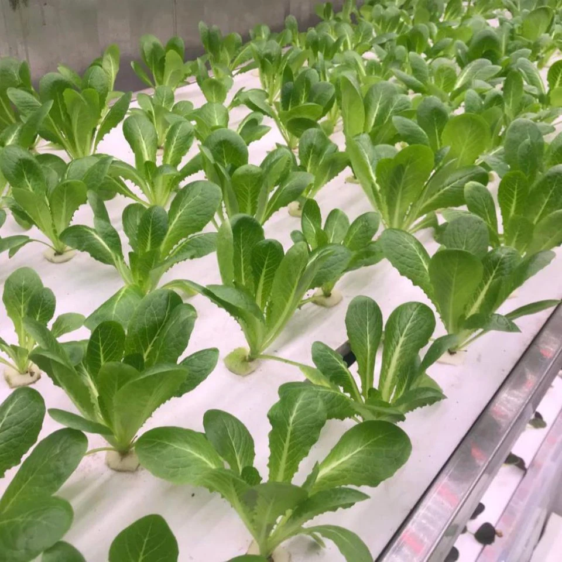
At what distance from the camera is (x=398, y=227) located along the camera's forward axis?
847mm

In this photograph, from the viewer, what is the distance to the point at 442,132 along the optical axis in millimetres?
876

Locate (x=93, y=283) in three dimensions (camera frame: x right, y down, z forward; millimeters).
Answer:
(-241, 3, 738)

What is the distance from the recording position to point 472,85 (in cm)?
114

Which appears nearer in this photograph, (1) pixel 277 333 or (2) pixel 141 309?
(2) pixel 141 309

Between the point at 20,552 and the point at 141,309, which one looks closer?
the point at 20,552

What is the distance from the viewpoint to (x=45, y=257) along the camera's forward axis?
2.55 feet

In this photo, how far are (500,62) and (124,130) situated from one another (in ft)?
3.07

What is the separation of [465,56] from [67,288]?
1122 millimetres

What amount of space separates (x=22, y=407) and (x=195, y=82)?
42.5 inches

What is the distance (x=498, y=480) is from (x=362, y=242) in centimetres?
34

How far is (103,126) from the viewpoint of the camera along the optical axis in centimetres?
91

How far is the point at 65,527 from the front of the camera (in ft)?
1.15

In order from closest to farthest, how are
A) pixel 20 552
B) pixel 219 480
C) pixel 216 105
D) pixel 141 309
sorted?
pixel 20 552, pixel 219 480, pixel 141 309, pixel 216 105

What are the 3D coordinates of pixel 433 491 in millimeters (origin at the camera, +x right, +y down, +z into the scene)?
(141, 194, 530)

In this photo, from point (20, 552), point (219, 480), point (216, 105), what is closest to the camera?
point (20, 552)

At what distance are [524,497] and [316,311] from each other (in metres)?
0.36

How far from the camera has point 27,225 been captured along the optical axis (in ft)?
2.67

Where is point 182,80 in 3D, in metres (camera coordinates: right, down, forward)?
(-0.21, -0.43, 1.24)

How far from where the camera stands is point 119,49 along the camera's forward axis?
1.25 meters

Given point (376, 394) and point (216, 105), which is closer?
point (376, 394)

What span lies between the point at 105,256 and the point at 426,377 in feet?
1.28

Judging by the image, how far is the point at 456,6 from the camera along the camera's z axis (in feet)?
6.22
